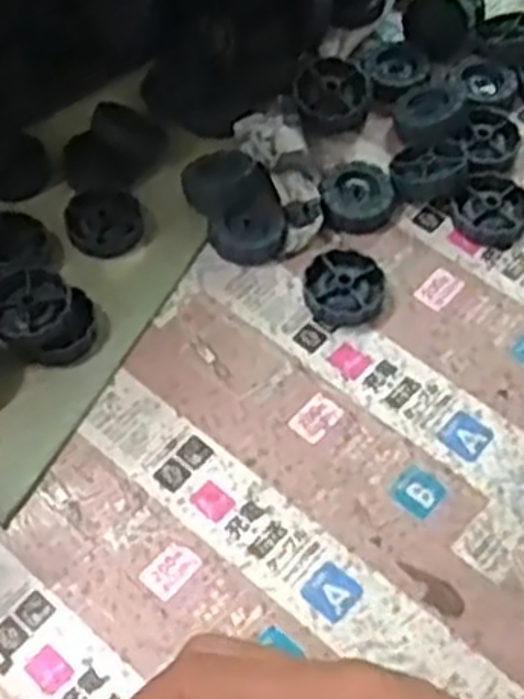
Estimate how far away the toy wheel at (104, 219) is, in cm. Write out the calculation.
Endpoints: (64, 223), (145, 223)
Physical size ≈ 4.1 cm
Size in the image = 145 - 64 = 81 px
Focal length ≈ 980 px
Distance = focal length × physical size / size in the image = 980 × 4.1 / 81 = 49.6 cm
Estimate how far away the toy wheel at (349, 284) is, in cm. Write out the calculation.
Endpoints: (302, 289), (385, 289)
Physical size ≈ 4.0 cm
Size in the image = 385 - 302 = 83 px
Distance = focal length × physical size / size in the image = 980 × 4.0 / 83 = 47.2 cm
